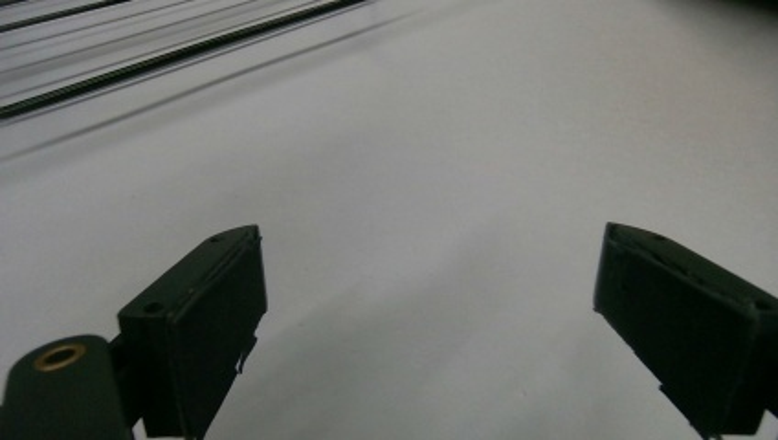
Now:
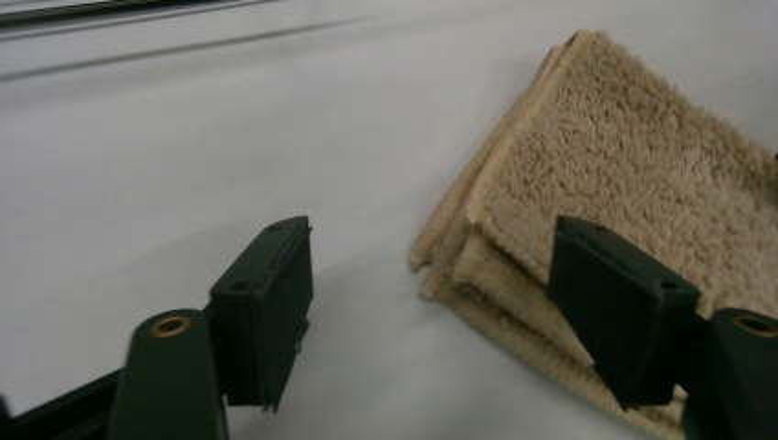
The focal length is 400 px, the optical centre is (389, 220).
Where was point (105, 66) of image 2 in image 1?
[241, 77]
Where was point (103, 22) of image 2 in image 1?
[227, 49]
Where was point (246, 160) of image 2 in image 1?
[365, 119]
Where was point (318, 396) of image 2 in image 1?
[476, 254]
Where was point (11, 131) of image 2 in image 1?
[198, 127]
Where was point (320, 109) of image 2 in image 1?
[403, 78]
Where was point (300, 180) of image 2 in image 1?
[408, 125]
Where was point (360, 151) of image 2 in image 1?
[443, 100]
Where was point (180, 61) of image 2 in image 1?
[291, 64]
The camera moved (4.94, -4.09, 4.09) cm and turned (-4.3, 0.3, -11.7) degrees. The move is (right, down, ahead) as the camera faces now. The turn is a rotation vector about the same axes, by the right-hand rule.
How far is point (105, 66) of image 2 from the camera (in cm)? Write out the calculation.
In image 1: (241, 77)
Lens distortion: small
Corrected for the turn = (241, 77) rotated by (4.3, -0.3, 11.7) degrees = (270, 13)
Shift in x = 270 - 105 = 165 px
Pixels from centre = 270 - 389 = -119 px
Depth = (focal length · move right - pixels from centre · move ahead) / shift = (400 · 4.94 - (-119) · 4.09) / 165 = (1976 - (-486.71)) / 165 = 2462.71 / 165 = 14.9 cm
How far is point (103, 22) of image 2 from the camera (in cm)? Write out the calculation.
In image 1: (227, 49)
Lens distortion: small
Corrected for the turn = (227, 49) rotated by (4.3, -0.3, 11.7) degrees = (261, -19)
Shift in x = 261 - 103 = 158 px
Pixels from centre = 261 - 389 = -128 px
Depth = (focal length · move right - pixels from centre · move ahead) / shift = (400 · 4.94 - (-128) · 4.09) / 158 = (1976 - (-523.52)) / 158 = 2499.52 / 158 = 15.8 cm
